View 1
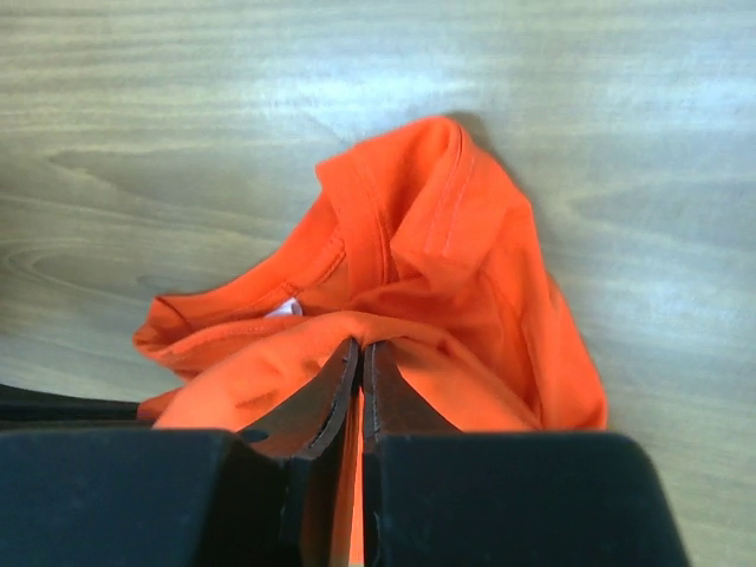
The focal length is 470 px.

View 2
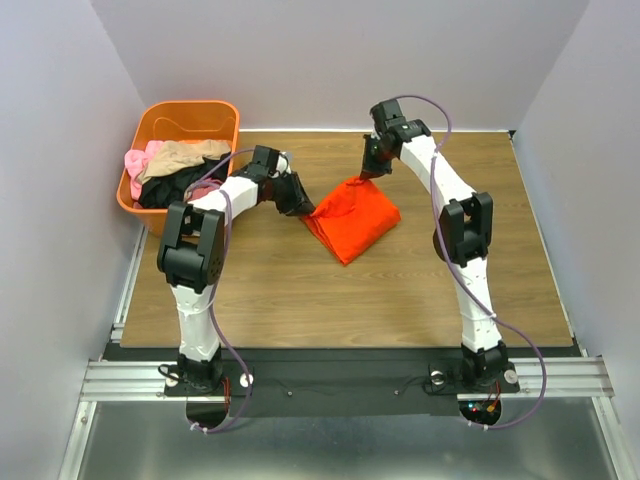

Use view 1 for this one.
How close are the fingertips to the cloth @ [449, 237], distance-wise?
71 mm.
